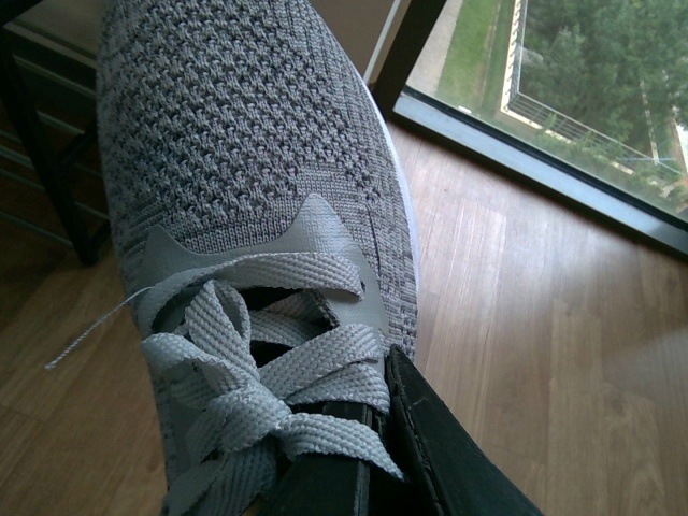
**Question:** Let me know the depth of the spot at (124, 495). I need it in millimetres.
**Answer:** 505 millimetres

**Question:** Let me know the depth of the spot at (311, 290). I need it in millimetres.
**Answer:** 84 millimetres

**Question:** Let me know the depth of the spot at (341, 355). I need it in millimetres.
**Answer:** 73 millimetres

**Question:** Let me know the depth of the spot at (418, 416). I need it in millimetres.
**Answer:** 70 millimetres

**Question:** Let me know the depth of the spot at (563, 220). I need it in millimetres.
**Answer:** 1018 millimetres

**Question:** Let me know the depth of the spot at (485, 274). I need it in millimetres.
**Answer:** 852 millimetres

